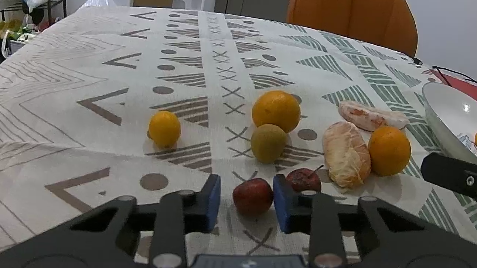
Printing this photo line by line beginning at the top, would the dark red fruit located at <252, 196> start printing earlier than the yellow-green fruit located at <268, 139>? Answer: no
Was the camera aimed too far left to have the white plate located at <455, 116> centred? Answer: yes
